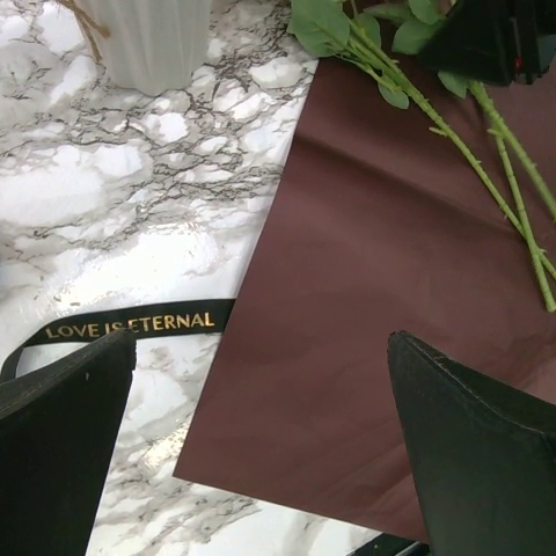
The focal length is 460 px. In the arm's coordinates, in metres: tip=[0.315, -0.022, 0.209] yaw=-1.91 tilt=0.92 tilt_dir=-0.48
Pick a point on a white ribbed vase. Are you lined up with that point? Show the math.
White ribbed vase: pixel (155, 45)
Spot straight below the gripper: (223, 318)
Gap right in the picture ≈ -0.044 m
Gap up in the picture ≈ 0.157 m
Picture right, in the arm's axes = (cos(yaw), sin(yaw)) = (cos(-1.91), sin(-1.91)) = (-0.333, -0.943)
Picture up, in the arm's axes = (-sin(yaw), cos(yaw)) = (0.943, -0.333)
Move = gap right × picture right + gap up × picture up = -0.044 × (-0.333, -0.943) + 0.157 × (0.943, -0.333) = (0.163, -0.011) m
New position = tip + move = (0.315, -0.022) + (0.163, -0.011) = (0.478, -0.033) m
Distance to move = √(0.163² + (-0.011)²) = 0.163 m
Lined up (within 0.02 m)? 0.163 ≥ 0.02, so no
